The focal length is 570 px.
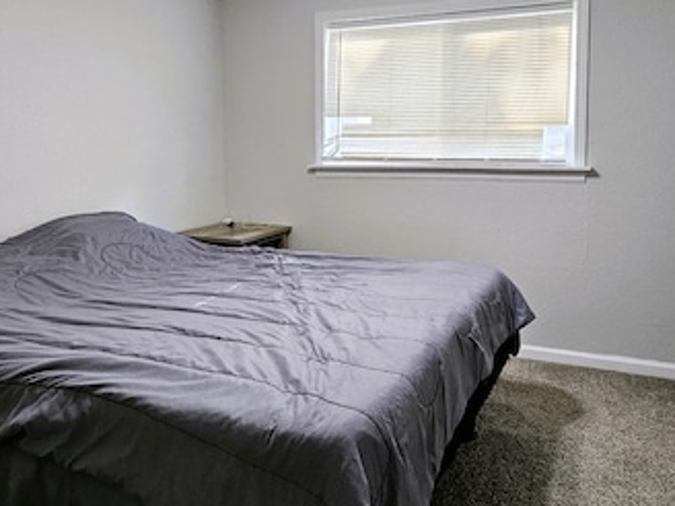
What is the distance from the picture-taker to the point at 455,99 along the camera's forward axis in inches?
132

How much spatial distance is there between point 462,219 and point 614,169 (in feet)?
3.01

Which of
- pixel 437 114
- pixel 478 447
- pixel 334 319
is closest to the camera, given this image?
pixel 334 319

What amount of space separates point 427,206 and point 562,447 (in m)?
1.62

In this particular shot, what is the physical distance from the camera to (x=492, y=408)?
2.75 metres

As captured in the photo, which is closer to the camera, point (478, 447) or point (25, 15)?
point (478, 447)

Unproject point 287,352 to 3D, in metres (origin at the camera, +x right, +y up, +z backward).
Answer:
(-0.13, -0.27, -1.68)

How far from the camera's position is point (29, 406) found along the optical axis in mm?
1571

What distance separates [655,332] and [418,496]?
220cm

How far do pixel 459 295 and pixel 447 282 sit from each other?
162 mm

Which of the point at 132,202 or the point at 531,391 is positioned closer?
the point at 531,391

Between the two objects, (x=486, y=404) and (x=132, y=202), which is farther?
(x=132, y=202)

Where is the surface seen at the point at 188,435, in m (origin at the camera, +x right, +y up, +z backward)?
(-0.31, -0.39, -1.34)

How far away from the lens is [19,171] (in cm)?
293

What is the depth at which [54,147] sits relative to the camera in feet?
10.1

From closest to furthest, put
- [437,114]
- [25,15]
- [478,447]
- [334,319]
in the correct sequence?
[334,319] < [478,447] < [25,15] < [437,114]

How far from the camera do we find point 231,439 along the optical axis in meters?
1.29

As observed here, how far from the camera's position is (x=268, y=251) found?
306cm

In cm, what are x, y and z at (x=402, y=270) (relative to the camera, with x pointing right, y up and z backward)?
(30, -7, -256)

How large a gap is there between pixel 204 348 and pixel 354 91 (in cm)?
242

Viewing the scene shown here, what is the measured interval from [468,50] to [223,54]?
179 centimetres

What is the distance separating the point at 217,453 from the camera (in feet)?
4.25

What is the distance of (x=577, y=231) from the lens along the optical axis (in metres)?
3.09
